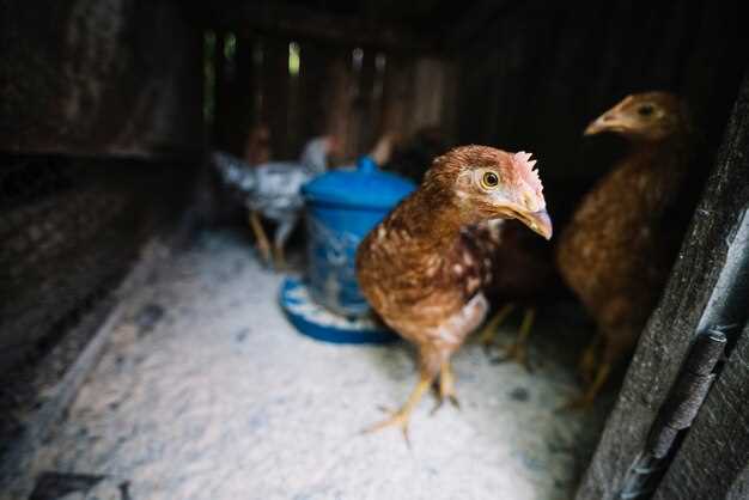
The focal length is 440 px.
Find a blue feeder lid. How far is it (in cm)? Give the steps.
Position in the image: (359, 187)
Edges: (302, 188), (415, 187)
Apparent size = √((415 - 302)² + (188 - 187)²) = 113 px
Physical size ≈ 17.9 cm
Distance = focal length × physical size / apparent size = 440 × 17.9 / 113 = 69.7 cm
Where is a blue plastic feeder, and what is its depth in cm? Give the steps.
Position in the image: (339, 243)
Edges: (327, 339), (360, 159)
Apparent size = √((360 - 327)² + (339 - 159)²) = 183 px
Physical size ≈ 30.0 cm
Distance = focal length × physical size / apparent size = 440 × 30.0 / 183 = 72.1 cm
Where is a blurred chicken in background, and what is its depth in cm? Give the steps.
Position in the image: (628, 229)
Edges: (585, 406), (659, 92)
Apparent size = √((659 - 585)² + (406 - 92)²) = 323 px
Physical size ≈ 40.3 cm
Distance = focal length × physical size / apparent size = 440 × 40.3 / 323 = 54.9 cm
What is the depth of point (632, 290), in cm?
55.5
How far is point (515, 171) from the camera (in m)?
0.38
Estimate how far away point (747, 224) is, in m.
0.34
